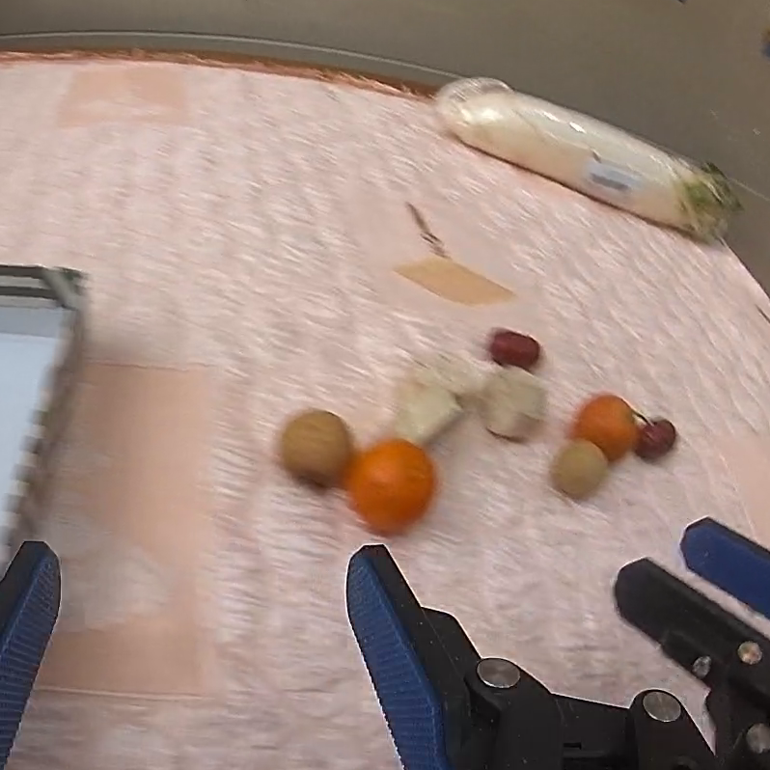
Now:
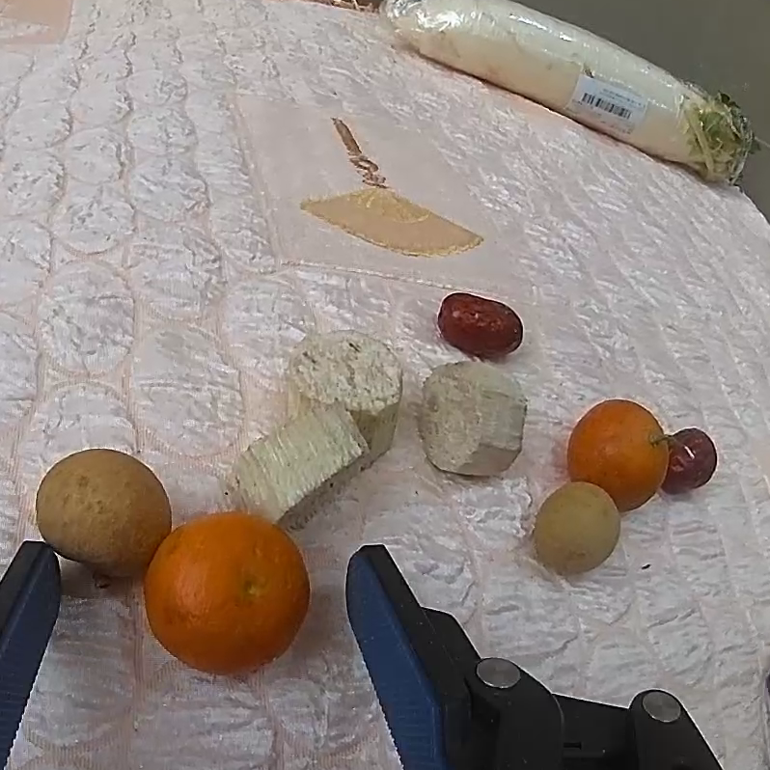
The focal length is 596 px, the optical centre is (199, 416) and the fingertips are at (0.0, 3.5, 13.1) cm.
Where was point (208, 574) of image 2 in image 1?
[393, 464]
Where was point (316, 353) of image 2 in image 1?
[424, 361]
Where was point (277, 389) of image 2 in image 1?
[396, 385]
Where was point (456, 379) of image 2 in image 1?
[503, 378]
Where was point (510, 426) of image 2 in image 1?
[537, 405]
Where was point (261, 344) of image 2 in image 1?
[383, 358]
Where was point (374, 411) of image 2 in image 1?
[460, 393]
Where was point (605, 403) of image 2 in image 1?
[597, 397]
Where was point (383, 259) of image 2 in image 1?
[450, 307]
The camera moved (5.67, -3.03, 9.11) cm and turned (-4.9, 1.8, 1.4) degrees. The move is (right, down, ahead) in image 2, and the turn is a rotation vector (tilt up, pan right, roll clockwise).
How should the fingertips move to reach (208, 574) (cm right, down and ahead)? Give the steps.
Match in image 1: (393, 464)
Lens distortion: small
Without the rotation = (393, 464) rotated by (4.9, -1.8, -1.4) degrees = (372, 408)
Shift in y = 408 - 574 = -166 px
Pixels from centre = 408 - 416 = -8 px
Depth = (focal length * move down - pixels from centre * move ahead) / shift = (596 * (-3.03) - (-8) * 9.11) / (-166) = (-1805.88 - (-72.88)) / (-166) = -1733 / (-166) = 10.4 cm
Right of the camera = (x - centre x) * depth / focal length = (208 - 199) * 10.4 / 596 = 0.2 cm
Down from the camera = (y - centre y) * depth / focal length = (574 - 416) * 10.4 / 596 = 2.8 cm
From the fingertips = (right, down, depth) - fingertips = (0.2, 2.8, 10.4) - (0.0, 3.5, 13.1) = (0.2, -0.7, -2.7) cm
If I closed now, would that point be between the fingertips? maybe
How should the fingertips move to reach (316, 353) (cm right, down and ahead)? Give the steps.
Match in image 1: (424, 361)
Lens distortion: too large to triangulate
Estimated depth ≈ 14.9 cm
Right of the camera = (x - centre x) * depth / focal length = (316 - 199) * 14.9 / 596 = 2.9 cm
Down from the camera = (y - centre y) * depth / focal length = (353 - 416) * 14.9 / 596 = -1.6 cm
From the fingertips = (right, down, depth) - fingertips = (2.9, -1.6, 14.9) - (0.0, 3.5, 13.1) = (2.9, -5.1, 1.8) cm
If I closed now, would that point be between the fingertips? no
